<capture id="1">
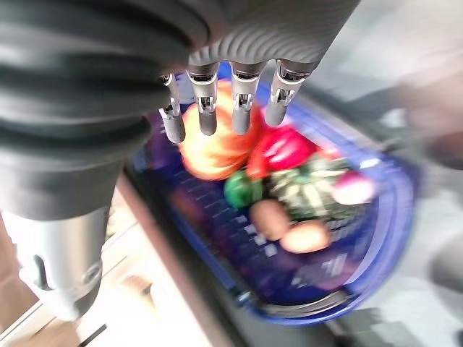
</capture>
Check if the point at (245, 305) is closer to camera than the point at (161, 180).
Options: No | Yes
Yes
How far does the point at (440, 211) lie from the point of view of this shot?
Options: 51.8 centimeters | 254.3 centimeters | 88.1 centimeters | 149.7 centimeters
51.8 centimeters
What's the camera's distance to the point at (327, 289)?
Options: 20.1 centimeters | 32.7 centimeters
32.7 centimeters
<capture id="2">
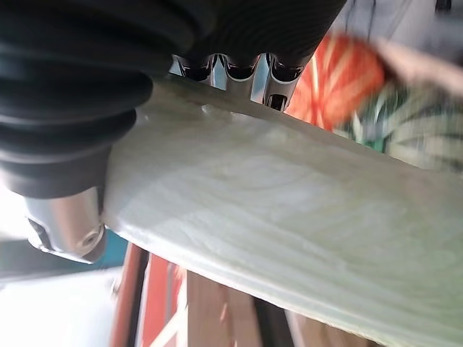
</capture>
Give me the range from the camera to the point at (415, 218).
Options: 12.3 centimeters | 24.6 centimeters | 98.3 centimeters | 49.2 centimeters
12.3 centimeters
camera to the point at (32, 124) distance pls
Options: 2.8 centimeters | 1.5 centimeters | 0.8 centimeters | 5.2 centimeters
5.2 centimeters
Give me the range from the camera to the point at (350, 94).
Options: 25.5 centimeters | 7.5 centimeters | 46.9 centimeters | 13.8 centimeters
46.9 centimeters
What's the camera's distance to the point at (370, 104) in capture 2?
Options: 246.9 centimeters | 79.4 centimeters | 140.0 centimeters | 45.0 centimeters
45.0 centimeters
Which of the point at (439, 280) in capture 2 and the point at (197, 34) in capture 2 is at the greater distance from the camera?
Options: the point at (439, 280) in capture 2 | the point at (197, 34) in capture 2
the point at (439, 280) in capture 2
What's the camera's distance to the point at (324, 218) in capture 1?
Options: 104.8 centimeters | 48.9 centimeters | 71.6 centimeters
48.9 centimeters
